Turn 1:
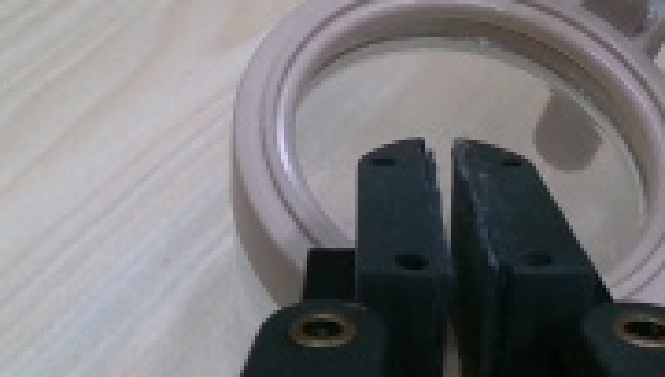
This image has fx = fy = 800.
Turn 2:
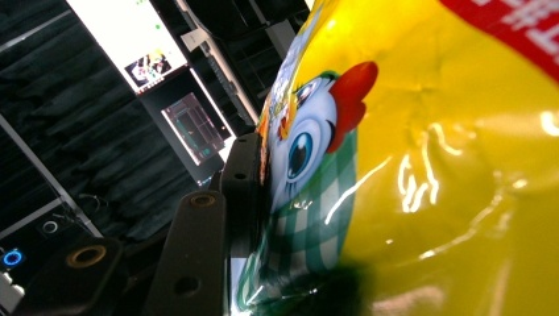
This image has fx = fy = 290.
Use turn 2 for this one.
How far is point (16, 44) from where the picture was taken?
Somewhere near 78.1 inches.
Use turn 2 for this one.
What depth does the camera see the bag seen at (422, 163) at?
It's about 2.1 inches away.
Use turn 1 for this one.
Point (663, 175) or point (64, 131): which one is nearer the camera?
The closer one is point (663, 175).
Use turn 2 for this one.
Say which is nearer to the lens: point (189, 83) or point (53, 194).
Point (189, 83) is closest.
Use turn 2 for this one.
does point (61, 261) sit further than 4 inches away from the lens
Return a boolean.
False
